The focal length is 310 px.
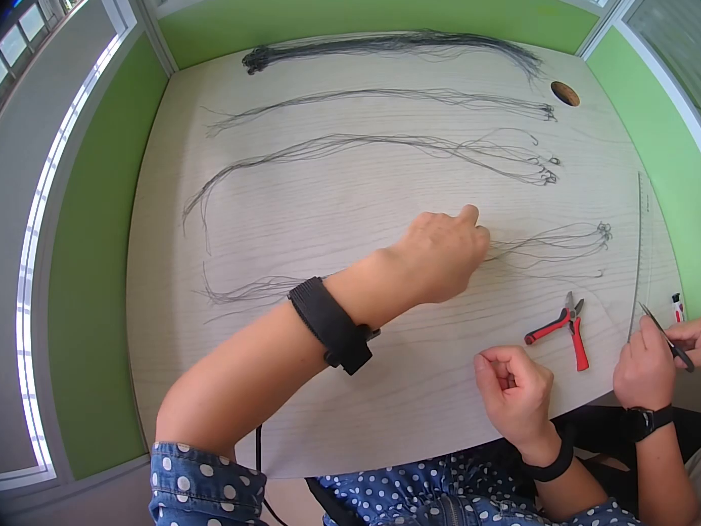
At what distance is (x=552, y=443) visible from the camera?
0.724 feet

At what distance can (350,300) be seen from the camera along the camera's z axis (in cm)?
19.5

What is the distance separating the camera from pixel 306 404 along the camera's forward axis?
0.279m

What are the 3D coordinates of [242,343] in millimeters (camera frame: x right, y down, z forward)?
(-69, 49, 182)

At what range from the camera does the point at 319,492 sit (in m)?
0.428

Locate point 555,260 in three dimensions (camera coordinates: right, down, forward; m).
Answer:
(0.237, -0.004, 0.306)

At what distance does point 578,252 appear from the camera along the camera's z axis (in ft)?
1.003

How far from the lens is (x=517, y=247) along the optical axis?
1.021 ft

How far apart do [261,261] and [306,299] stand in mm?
144

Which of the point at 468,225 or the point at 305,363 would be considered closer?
the point at 305,363

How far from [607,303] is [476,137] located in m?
0.274

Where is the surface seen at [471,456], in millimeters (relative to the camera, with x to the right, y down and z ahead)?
(169, 293, 376)

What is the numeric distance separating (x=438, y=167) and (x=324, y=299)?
0.752 ft

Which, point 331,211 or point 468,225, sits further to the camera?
point 331,211

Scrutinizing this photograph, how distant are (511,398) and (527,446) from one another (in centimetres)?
6.1

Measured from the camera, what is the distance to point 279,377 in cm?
17.6

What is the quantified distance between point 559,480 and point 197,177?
54.7cm

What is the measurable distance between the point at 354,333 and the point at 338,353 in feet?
0.057

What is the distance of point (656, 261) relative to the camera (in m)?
0.294

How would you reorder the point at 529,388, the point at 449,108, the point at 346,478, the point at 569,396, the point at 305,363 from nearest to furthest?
the point at 305,363
the point at 529,388
the point at 569,396
the point at 449,108
the point at 346,478

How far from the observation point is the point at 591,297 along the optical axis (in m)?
0.291

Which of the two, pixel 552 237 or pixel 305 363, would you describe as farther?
pixel 552 237

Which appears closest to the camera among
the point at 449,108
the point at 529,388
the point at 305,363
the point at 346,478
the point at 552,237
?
the point at 305,363
